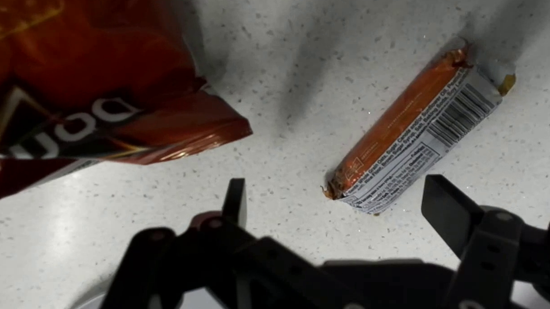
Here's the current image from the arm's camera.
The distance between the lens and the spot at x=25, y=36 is 4.5 in.
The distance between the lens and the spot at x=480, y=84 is 6.9 in.
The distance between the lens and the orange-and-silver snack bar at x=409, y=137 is 7.3 in.
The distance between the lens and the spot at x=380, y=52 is 7.3 in.
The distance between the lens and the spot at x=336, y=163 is 8.6 in.
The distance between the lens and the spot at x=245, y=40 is 6.8 in.
